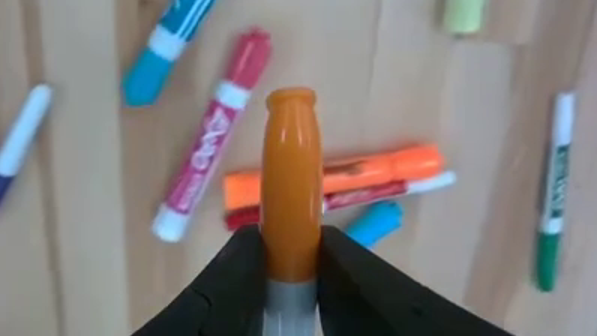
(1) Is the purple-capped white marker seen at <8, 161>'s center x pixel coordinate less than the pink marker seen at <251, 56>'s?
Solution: yes
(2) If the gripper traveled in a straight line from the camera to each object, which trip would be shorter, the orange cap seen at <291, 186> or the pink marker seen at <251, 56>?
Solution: the orange cap
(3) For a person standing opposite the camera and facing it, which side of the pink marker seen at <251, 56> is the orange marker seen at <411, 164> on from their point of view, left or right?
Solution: left
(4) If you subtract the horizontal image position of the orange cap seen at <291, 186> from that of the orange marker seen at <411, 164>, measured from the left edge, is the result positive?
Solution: yes
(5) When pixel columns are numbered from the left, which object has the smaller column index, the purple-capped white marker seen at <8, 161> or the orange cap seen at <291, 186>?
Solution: the purple-capped white marker
